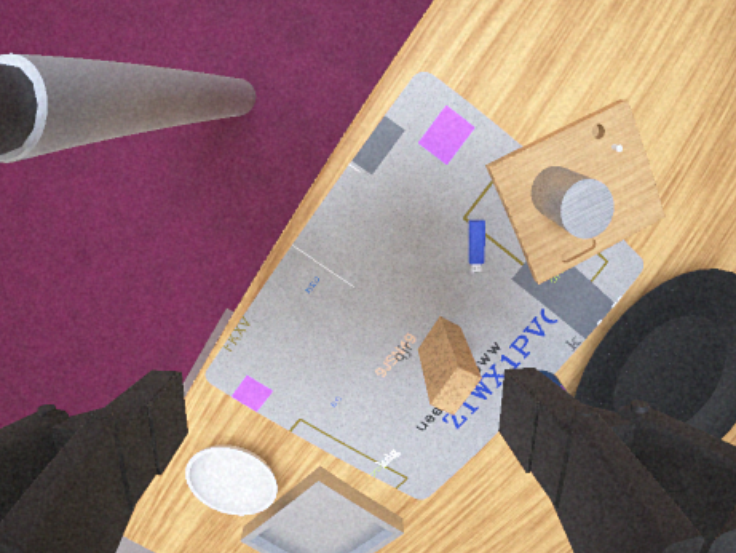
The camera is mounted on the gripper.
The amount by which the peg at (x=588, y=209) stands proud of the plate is 0.06 meters.
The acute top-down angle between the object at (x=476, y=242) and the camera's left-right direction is 87°.
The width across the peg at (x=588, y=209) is 0.04 meters.
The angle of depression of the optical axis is 70°.
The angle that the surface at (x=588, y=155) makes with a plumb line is 90°.
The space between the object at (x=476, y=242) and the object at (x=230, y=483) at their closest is 0.25 meters.
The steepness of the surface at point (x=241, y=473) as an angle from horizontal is 0°.
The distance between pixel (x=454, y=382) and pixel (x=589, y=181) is 0.16 meters.
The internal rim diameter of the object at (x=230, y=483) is 0.08 meters.
